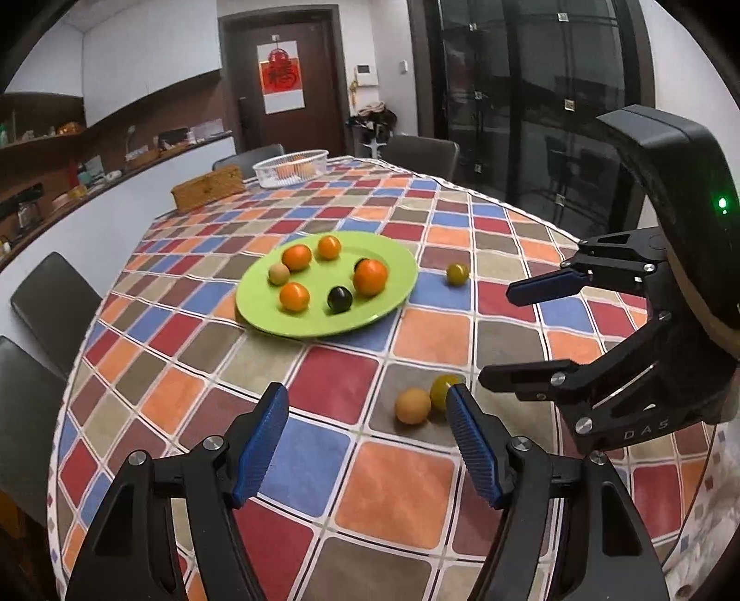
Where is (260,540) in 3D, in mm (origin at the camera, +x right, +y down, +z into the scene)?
(-71, 151, 136)

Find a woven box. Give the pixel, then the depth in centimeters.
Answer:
[208, 187], 78.5 centimeters

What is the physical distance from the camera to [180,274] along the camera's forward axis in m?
0.43

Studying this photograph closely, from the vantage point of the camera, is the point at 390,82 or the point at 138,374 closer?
the point at 138,374

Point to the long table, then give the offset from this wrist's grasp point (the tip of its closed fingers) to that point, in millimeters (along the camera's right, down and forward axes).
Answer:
(324, 384), offset (-36, 25, 106)

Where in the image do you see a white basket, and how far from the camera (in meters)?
(290, 168), 0.760 meters

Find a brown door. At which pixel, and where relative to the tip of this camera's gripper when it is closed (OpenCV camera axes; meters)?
(318,92), offset (-0.414, -1.949, 1.751)

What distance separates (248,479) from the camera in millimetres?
69

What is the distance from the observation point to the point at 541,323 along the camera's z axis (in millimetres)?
267

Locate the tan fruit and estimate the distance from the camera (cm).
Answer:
[413, 406], 19.1 cm

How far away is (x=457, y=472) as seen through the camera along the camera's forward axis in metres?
0.17

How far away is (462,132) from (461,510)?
6.769ft

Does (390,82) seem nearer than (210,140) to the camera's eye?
No

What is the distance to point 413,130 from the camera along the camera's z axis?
1.79 metres

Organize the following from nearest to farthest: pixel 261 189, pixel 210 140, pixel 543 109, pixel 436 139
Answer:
pixel 436 139 → pixel 261 189 → pixel 543 109 → pixel 210 140

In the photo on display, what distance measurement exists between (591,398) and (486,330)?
0.602ft

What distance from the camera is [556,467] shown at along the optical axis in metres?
0.06

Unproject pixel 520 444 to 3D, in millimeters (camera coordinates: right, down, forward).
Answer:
(48, 41, 73)

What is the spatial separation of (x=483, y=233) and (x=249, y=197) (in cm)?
69.5

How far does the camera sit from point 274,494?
16.4cm

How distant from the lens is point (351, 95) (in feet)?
6.09

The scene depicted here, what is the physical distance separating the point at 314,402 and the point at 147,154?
2.17 metres
